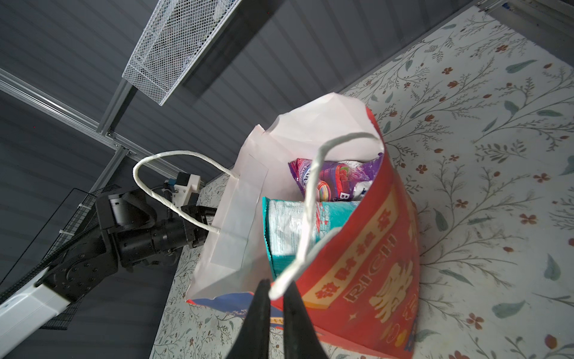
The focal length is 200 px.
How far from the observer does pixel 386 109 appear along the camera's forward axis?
469 millimetres

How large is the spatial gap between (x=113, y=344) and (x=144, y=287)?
0.162 meters

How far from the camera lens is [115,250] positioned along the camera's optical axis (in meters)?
0.317

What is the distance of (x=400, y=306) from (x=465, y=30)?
0.536m

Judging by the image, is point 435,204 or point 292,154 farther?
point 435,204

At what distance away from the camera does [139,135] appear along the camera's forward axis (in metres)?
0.821

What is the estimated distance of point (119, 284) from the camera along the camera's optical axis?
702 mm

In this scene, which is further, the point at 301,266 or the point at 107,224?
the point at 107,224

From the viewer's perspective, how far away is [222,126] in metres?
0.767

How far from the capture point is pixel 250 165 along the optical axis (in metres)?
0.258

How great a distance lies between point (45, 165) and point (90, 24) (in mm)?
453

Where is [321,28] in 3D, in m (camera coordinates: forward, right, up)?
(0.516, 0.112, 0.353)

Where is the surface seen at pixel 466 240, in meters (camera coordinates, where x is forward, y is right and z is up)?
(0.277, 0.260, -0.083)

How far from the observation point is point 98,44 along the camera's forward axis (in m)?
0.555

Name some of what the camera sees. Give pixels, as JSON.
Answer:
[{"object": "white cord handle", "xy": [309, 199]}]

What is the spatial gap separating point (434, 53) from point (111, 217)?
697 millimetres

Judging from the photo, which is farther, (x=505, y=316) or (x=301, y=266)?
(x=505, y=316)

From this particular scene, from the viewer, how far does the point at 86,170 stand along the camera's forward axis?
73.1 centimetres
